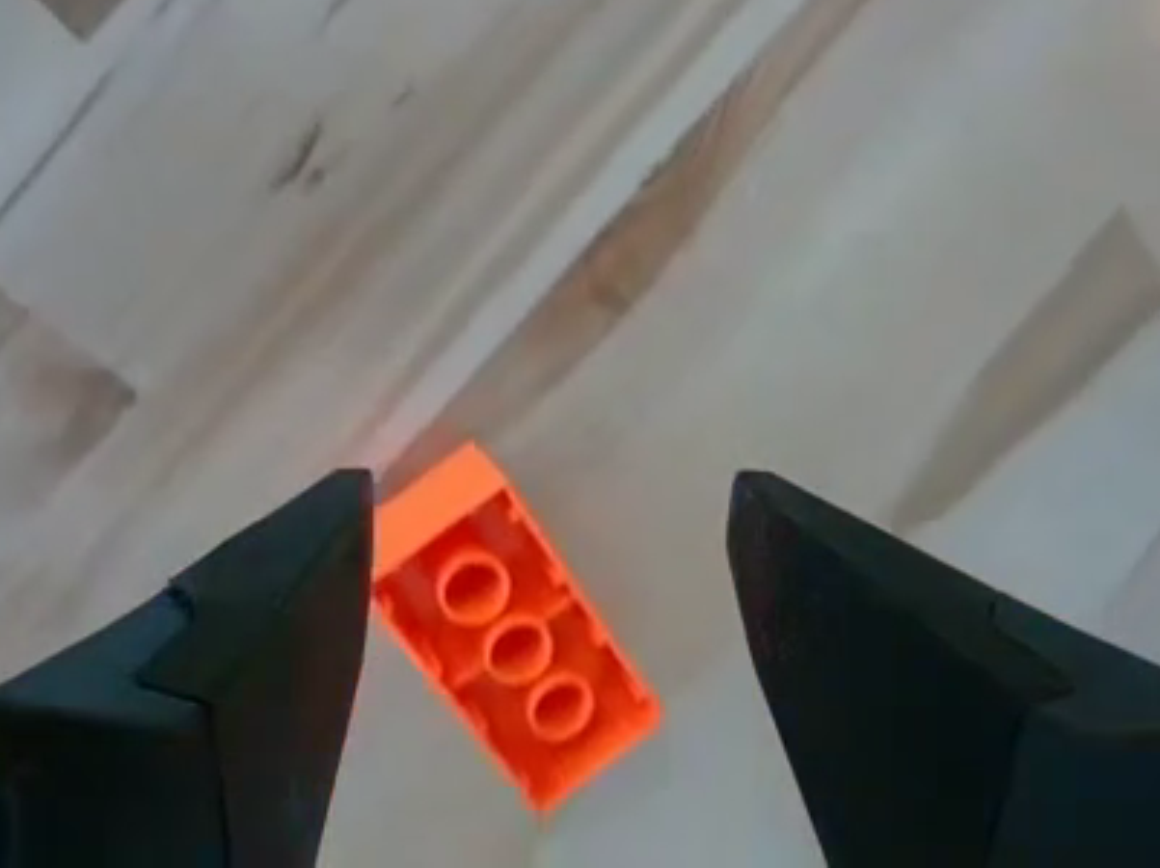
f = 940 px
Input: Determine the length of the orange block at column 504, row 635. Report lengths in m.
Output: 0.067 m
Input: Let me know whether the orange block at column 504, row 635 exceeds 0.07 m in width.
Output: No
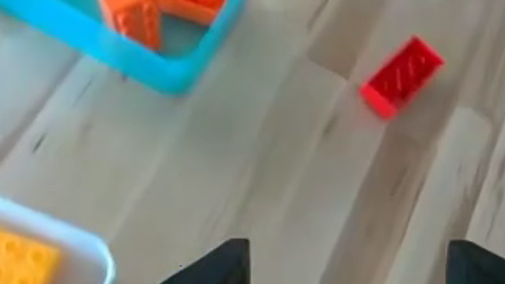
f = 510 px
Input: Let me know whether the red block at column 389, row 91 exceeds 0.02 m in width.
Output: Yes
